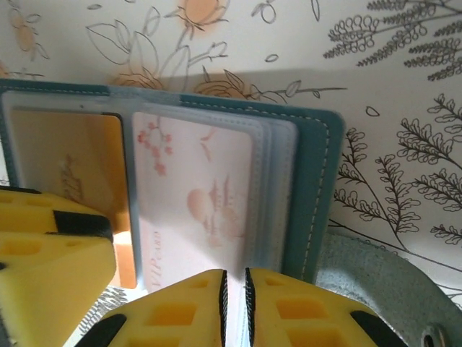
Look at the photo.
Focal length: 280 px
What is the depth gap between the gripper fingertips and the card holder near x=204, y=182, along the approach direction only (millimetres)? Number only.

19

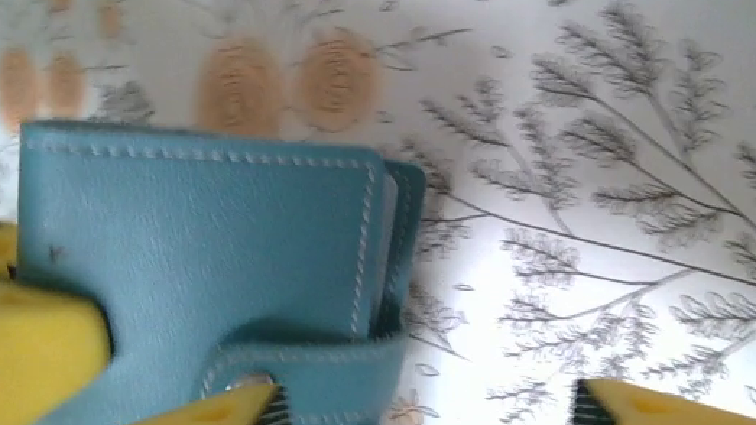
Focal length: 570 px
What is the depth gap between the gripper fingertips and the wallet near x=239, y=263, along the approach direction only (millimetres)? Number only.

27

